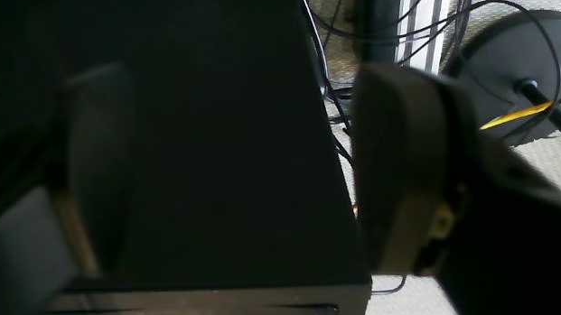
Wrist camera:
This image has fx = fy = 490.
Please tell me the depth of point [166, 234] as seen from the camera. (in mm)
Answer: Roughly 264 millimeters
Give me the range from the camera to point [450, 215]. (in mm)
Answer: Roughly 87 millimeters
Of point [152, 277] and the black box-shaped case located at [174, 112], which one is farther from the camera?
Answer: The black box-shaped case located at [174, 112]
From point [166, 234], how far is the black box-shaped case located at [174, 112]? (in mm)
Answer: Roughly 113 millimeters
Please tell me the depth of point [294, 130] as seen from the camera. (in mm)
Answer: Roughly 333 millimeters
